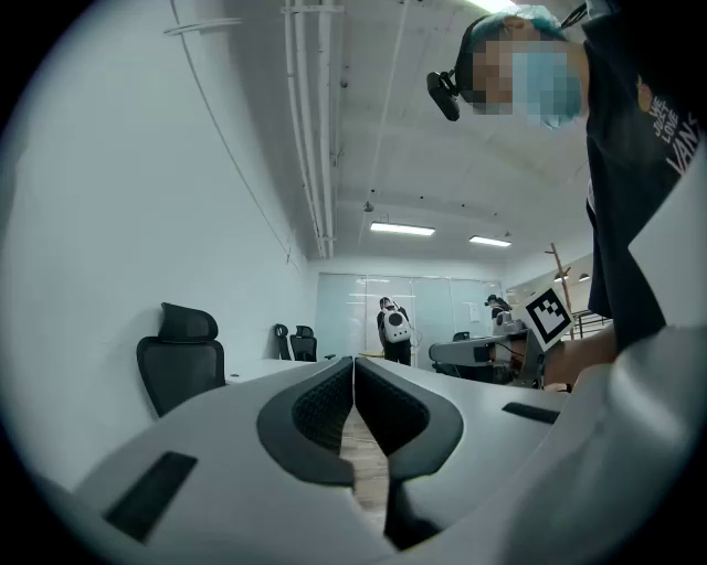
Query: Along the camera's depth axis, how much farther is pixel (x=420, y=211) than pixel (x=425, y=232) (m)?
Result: 0.46
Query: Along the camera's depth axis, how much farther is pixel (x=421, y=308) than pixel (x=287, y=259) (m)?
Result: 1.42
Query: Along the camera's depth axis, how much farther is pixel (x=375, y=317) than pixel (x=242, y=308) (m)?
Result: 2.46
